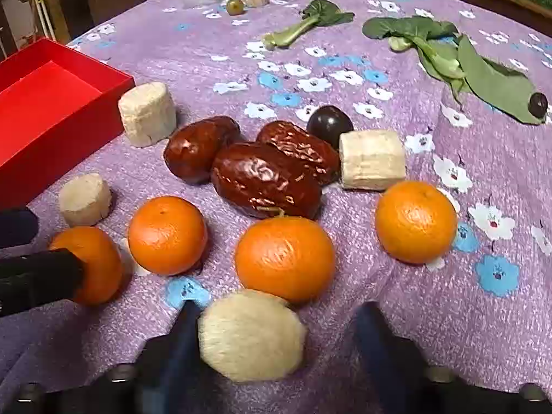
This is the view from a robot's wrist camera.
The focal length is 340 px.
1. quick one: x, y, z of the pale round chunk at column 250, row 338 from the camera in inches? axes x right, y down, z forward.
-0.3, 1.4, 3.8
